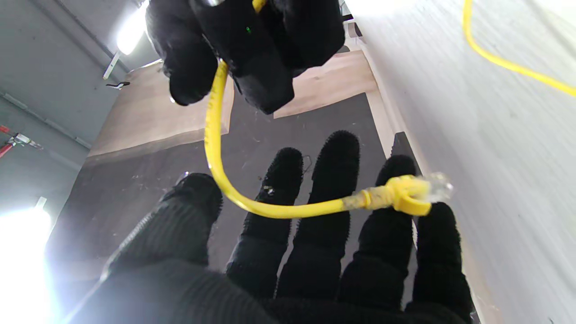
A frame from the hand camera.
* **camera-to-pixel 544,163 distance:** 7.9 inches
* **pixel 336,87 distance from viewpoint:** 30.2 inches
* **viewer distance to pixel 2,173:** 67.5 inches
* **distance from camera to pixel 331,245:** 4.1 inches
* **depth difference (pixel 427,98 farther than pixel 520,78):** 7.1 inches
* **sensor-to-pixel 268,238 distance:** 4.7 inches
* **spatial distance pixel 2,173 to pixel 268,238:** 101.6 inches
